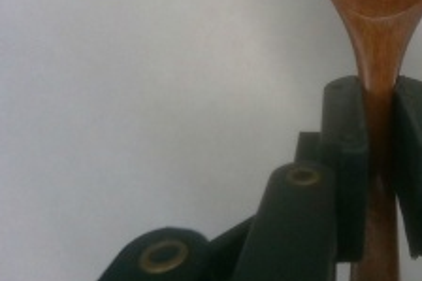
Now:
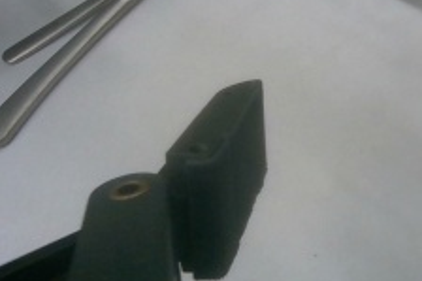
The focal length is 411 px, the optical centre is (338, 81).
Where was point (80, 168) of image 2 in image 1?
[43, 71]
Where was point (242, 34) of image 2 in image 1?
out of view
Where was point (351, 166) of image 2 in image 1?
hidden
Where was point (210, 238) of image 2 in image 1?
on the gripper
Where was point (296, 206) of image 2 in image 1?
hidden
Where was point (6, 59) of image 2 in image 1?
out of view
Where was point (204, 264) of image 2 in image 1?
on the gripper
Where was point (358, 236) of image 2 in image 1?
hidden
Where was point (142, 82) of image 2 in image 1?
out of view
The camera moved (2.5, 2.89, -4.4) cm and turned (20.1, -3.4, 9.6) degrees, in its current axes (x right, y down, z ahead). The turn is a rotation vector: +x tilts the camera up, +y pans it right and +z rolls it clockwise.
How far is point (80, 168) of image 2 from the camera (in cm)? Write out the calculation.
In image 1: (43, 71)
Lens distortion: small
With the camera's turn undone = (43, 71) rotated by (-20.1, 3.4, -9.6) degrees = (73, 268)
Parallax in y = 268 - 168 = 100 px
Pixels from centre = 268 - 81 = 187 px
Depth = (focal length * move down - pixels from centre * move ahead) / parallax = (411 * 2.89 - 187 * (-4.4)) / 100 = (1187.79 - (-822.8)) / 100 = 2010.59 / 100 = 20.1 cm
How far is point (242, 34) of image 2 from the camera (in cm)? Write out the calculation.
In image 1: out of view, so can't triangulate
Depth by eye ~ 23.0 cm
